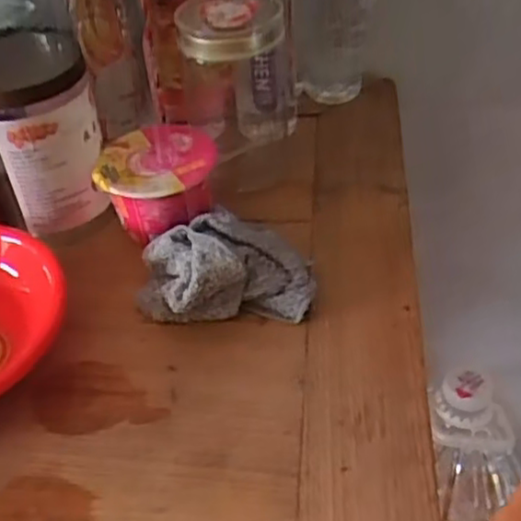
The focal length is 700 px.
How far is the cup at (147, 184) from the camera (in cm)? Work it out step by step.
Edge pixels: (110, 200), (217, 147)
True span ≈ 10.1 cm
Apparent span = √((217 - 110)² + (200 - 147)²) = 119 px
Distance = focal length × true span / apparent span = 700 × 10.1 / 119 = 59.4 cm
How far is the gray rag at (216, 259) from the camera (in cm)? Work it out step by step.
Edge pixels: (137, 294), (315, 295)
True span ≈ 13.4 cm
Apparent span = √((315 - 137)² + (295 - 294)²) = 178 px
Distance = focal length × true span / apparent span = 700 × 13.4 / 178 = 52.7 cm
